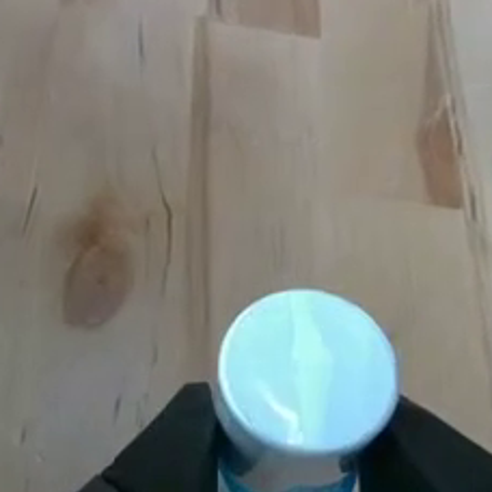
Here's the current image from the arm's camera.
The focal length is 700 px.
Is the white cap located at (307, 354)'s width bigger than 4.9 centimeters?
no
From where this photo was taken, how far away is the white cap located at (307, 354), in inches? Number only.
3.6
